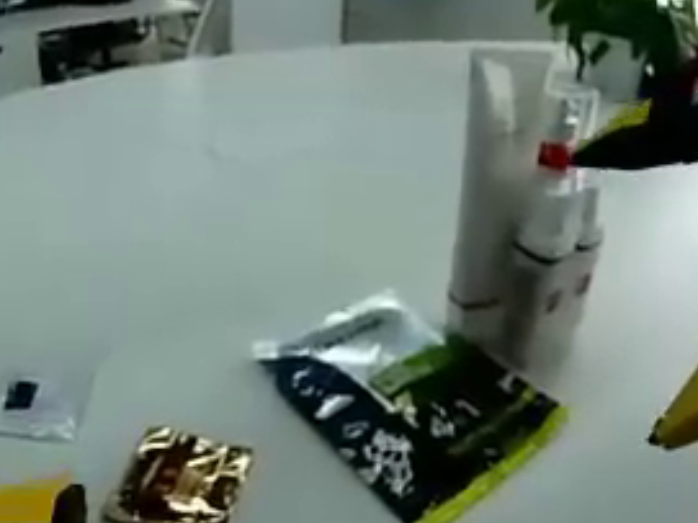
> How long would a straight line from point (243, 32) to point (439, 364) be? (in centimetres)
279.9cm
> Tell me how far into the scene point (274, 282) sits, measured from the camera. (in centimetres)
40.5cm
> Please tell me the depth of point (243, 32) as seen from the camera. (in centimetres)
272.9cm
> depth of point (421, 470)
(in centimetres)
26.2cm
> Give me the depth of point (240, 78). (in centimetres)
95.7cm
